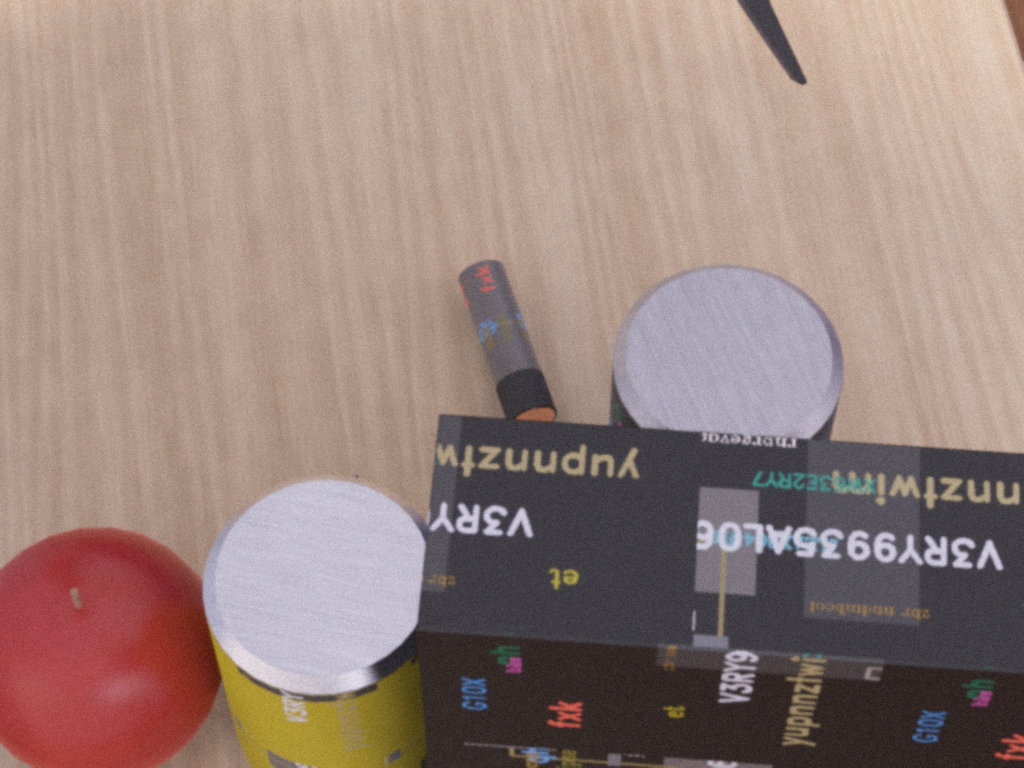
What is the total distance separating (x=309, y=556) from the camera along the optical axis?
31.22 inches

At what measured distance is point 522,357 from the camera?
93.4cm

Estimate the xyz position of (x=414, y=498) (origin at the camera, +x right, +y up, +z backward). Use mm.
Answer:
(-35, -41, -926)

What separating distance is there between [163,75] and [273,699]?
1.062 ft

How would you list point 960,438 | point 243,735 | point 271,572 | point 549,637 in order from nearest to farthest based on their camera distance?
1. point 549,637
2. point 271,572
3. point 243,735
4. point 960,438

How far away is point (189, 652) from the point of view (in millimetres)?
830

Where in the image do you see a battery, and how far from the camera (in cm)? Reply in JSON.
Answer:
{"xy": [506, 342], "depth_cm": 93.6}

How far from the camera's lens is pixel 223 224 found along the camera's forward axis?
984 mm

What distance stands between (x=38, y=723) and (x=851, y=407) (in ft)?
1.037

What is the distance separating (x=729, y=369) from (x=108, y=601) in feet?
0.690

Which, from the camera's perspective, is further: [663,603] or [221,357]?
[221,357]

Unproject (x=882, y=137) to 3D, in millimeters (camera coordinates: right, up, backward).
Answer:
(143, 95, -1002)

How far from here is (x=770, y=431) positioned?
814 mm

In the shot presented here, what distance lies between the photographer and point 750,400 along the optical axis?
2.688ft

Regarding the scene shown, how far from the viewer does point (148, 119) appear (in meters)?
1.008

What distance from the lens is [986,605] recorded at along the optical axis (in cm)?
67.2

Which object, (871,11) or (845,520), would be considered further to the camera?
(871,11)

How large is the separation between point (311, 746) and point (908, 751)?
198 millimetres
